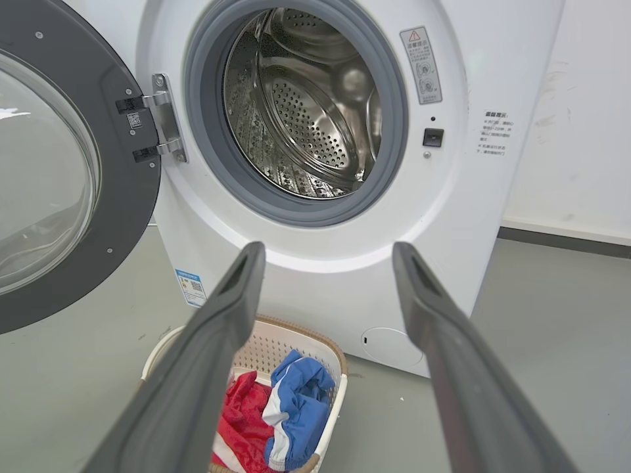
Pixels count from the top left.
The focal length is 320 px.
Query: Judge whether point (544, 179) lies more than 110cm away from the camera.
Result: no
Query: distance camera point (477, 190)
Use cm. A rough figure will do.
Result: 39cm
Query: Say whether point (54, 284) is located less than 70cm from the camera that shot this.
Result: yes
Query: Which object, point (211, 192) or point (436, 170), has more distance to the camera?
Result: point (211, 192)
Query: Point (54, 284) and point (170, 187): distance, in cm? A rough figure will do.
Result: 23cm
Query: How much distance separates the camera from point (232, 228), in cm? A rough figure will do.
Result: 61cm
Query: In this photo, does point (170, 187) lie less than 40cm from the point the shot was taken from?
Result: no
